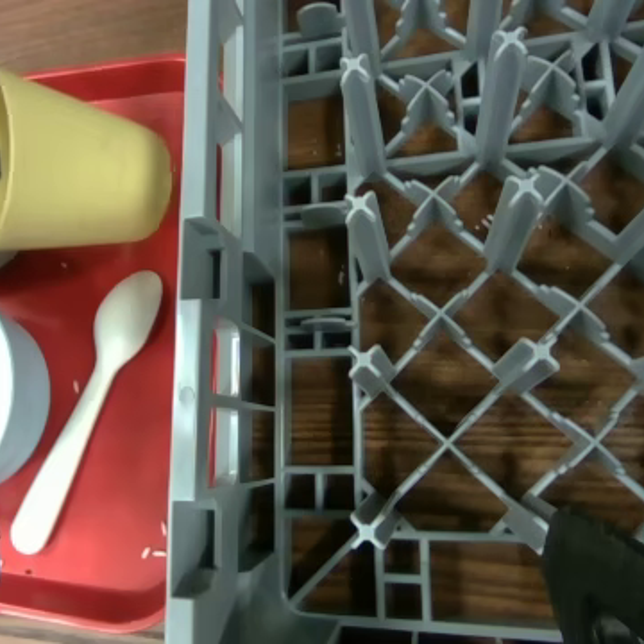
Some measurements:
Prompt: Where, right or left, would the yellow cup be in a left-right mirrored copy of the picture?
Response: Right

Prompt: Turning the image 90 degrees counterclockwise, in which half would the yellow cup land, top or bottom?
Response: Bottom

